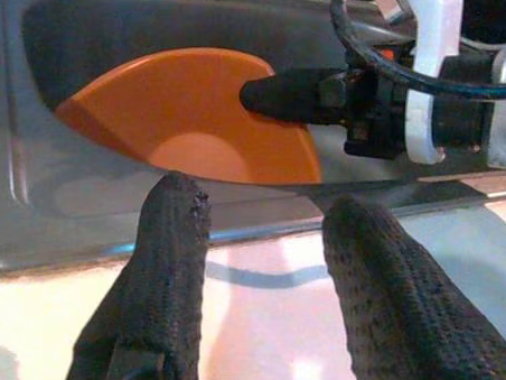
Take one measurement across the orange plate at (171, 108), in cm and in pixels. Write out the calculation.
Physical span ≈ 14.3 cm
Endpoints: (72, 96), (301, 124)
Span in the image = √((301 − 72)² + (124 − 96)²) = 231 px
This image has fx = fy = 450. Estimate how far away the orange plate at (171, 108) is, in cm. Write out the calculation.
Distance from the camera = focal length × physical span ÷ span in the image = 450 × 14.3 ÷ 231 = 27.9 cm
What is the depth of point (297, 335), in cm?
14.4
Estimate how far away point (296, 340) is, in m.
0.142
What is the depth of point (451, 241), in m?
0.202
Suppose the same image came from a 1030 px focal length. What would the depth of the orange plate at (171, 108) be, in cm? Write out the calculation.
Distance from the camera = focal length × physical span ÷ span in the image = 1030 × 14.3 ÷ 231 = 63.8 cm
